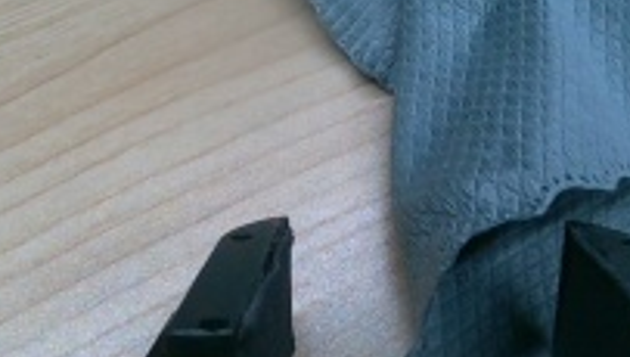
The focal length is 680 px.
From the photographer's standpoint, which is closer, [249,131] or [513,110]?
[513,110]

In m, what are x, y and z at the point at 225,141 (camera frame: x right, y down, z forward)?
(-0.017, -0.007, 0.135)

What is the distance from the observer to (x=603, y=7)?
0.12 meters

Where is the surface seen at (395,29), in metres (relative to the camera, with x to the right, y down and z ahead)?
(0.017, -0.031, 0.142)

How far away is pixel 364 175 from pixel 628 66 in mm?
50

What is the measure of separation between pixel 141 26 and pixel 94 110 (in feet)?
0.08

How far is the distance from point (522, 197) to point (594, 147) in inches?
0.58

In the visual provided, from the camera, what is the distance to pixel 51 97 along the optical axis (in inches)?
5.64

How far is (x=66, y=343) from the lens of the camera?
11.1 centimetres

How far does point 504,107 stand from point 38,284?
83mm

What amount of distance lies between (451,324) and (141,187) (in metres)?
0.07

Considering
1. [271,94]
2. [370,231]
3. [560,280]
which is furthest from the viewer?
[271,94]

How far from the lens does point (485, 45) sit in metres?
0.12

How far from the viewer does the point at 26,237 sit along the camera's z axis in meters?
0.12

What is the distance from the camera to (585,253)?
3.23 inches

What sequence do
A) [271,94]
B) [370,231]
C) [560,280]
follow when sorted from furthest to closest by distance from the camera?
[271,94]
[370,231]
[560,280]

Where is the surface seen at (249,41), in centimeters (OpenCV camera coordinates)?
(-1.4, -2.9, 15.1)

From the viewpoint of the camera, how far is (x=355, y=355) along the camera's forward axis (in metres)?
0.11

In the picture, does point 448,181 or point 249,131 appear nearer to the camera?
point 448,181

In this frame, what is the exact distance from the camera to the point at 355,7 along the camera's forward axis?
0.491 feet

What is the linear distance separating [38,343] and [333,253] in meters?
0.05

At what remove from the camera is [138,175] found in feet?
0.43

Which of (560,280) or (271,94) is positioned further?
(271,94)
